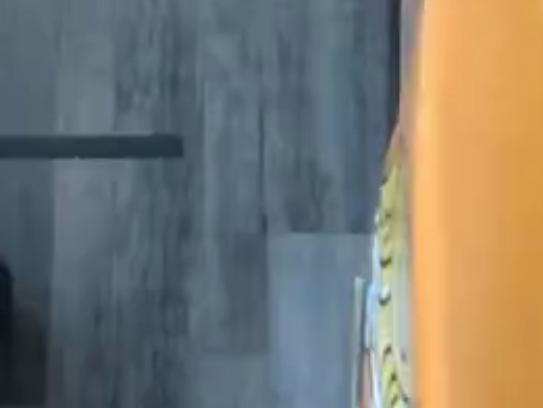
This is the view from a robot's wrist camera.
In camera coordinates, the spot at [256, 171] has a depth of 1027 mm.
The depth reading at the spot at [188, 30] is 1061 mm.
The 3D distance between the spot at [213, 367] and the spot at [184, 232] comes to 112 mm.
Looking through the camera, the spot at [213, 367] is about 983 mm away.
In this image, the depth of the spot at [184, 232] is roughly 1013 mm.
